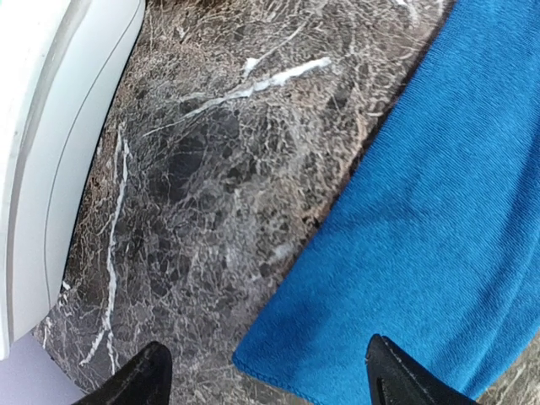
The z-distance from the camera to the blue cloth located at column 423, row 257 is 11.8 centimetres.
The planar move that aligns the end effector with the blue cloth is 7.2 centimetres to the right and 1.6 centimetres up.
